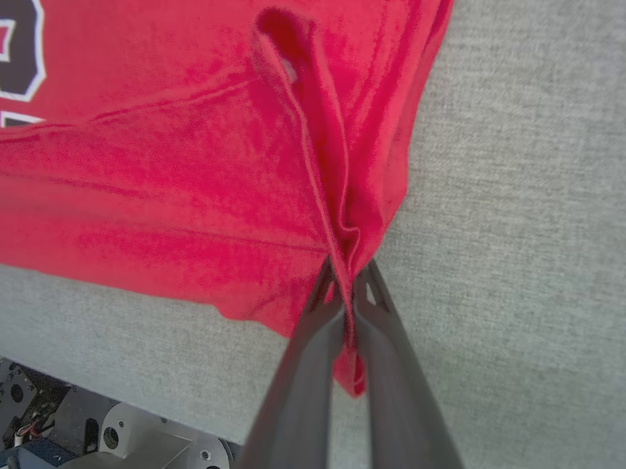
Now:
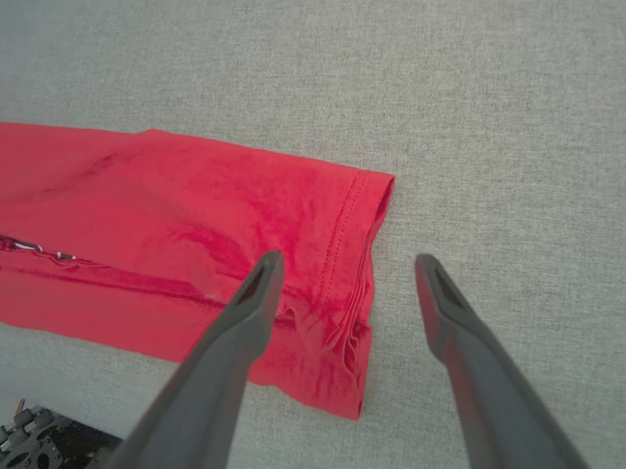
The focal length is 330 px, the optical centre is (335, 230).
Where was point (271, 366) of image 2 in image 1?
[249, 296]
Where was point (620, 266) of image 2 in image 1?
out of view
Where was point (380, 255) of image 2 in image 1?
[438, 110]
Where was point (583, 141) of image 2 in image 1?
out of view
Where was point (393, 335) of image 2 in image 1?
[453, 249]
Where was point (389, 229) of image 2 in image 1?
[458, 61]
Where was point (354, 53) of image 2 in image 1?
out of view
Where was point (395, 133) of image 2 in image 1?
out of view
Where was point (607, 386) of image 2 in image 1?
out of view
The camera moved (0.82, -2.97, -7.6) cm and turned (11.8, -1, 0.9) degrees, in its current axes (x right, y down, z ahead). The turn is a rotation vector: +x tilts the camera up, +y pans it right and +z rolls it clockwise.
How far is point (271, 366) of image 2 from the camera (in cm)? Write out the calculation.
Same point in image 1: (249, 296)
Lens distortion: small
With the camera's turn undone = (249, 296) rotated by (-11.8, 1, -0.9) degrees = (251, 372)
Shift in x = 251 - 271 = -20 px
Pixels from centre = 251 - 335 = -84 px
Depth = (focal length * move right - pixels from centre * move ahead) / shift = (330 * 0.82 - (-84) * (-7.6)) / (-20) = (270.6 - 638.4) / (-20) = -367.8 / (-20) = 18.4 cm
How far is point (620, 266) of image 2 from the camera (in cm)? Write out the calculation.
Same point in image 1: out of view, so can't triangulate
Estimated depth ≈ 15.5 cm
